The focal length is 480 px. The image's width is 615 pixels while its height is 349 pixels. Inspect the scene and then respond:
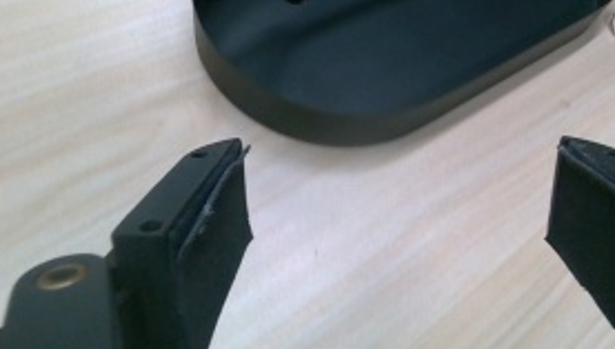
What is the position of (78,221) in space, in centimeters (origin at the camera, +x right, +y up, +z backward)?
(-9.2, -1.8, -20.6)

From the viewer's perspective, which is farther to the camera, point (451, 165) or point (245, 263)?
point (451, 165)

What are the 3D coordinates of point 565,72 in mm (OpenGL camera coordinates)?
(159, 63, -280)

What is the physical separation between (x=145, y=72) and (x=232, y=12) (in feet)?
0.191

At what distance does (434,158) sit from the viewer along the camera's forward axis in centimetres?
24.0

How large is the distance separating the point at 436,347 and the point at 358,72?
0.466 ft

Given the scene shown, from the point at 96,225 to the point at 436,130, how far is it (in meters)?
0.164

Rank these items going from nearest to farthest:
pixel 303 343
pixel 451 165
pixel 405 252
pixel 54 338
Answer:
pixel 54 338 < pixel 303 343 < pixel 405 252 < pixel 451 165

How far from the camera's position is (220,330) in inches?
7.63

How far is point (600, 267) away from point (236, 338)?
0.470 ft

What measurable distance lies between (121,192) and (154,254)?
0.153 metres

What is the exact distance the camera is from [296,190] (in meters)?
0.223

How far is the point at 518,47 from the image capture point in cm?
28.2

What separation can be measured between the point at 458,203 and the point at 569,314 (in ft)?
0.228

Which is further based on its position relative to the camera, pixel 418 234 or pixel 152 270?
pixel 418 234

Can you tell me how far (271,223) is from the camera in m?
0.215

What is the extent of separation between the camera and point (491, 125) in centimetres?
25.4

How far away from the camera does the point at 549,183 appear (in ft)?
0.794

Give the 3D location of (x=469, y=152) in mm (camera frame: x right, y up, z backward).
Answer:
(85, 12, -244)

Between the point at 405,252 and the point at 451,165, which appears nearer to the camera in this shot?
the point at 405,252

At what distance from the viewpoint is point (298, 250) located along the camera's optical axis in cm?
21.1

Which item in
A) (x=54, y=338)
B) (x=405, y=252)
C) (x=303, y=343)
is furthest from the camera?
(x=405, y=252)

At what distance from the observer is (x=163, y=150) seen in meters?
0.224
